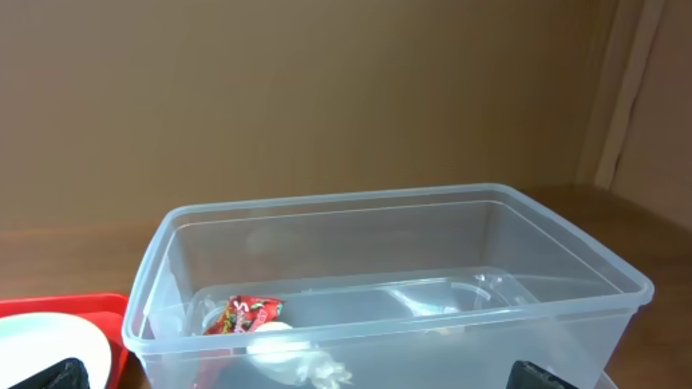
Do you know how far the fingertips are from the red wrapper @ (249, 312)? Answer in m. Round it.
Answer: Roughly 0.30 m
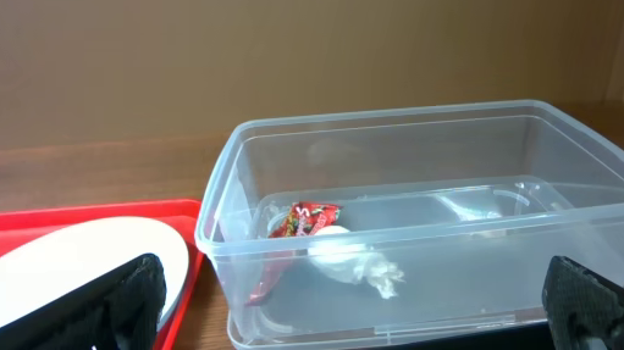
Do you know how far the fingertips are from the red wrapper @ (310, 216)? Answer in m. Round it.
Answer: Roughly 0.30 m
